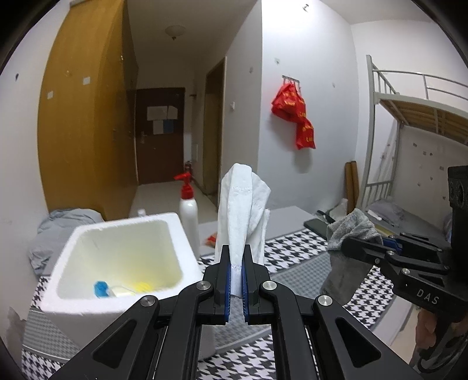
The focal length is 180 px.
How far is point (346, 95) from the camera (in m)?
1.599
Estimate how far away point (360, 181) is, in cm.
202.6
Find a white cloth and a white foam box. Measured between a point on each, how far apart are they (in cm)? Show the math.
White cloth: at (242, 214), depth ≈ 12.9 cm
White foam box: at (146, 250), depth ≈ 25.6 cm
Gap across the image ≈ 16.1 cm
Depth gap = 25.6 − 12.9 = 12.7 cm
Distance = √(gap across the image² + depth gap²) = √(16.1² + 12.7²) = 20.5 cm
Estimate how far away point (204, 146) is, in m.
2.734
